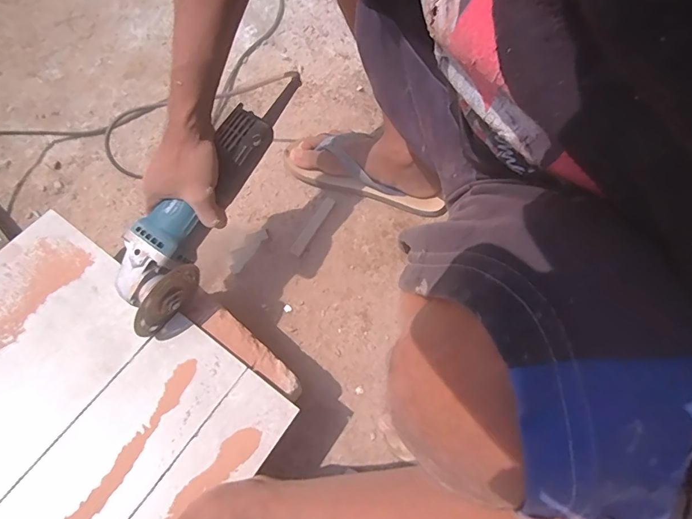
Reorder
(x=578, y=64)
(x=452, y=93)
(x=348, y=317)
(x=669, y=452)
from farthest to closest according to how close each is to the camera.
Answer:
1. (x=348, y=317)
2. (x=452, y=93)
3. (x=578, y=64)
4. (x=669, y=452)

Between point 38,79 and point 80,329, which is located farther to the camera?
point 38,79

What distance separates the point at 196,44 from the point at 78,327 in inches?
12.71

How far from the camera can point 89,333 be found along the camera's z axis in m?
0.454

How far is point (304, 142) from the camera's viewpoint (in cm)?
67.6

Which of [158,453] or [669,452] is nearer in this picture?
[669,452]

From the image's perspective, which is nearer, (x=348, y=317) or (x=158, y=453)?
(x=158, y=453)

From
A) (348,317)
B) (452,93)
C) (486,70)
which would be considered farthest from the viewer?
(348,317)

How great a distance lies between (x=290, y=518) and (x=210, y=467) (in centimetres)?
10.5

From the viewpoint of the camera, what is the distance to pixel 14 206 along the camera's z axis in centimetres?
63.0

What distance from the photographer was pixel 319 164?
0.654m

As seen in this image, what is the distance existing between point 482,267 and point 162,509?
1.273ft

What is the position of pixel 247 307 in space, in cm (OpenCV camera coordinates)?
(-13.8, 6.4, 59.3)

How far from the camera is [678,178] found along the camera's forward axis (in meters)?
0.142

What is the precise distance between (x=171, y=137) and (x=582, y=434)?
0.392 meters

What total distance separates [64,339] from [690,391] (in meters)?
0.511

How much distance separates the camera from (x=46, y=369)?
0.435 meters

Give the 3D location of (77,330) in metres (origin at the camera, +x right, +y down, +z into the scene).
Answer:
(-0.293, 0.076, 0.455)

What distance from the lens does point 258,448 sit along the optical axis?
1.380 feet

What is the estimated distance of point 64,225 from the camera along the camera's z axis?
1.641 ft

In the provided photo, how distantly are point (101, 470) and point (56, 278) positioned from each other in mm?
217

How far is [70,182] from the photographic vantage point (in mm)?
662

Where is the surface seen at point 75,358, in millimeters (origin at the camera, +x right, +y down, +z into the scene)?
(-285, 103, 441)
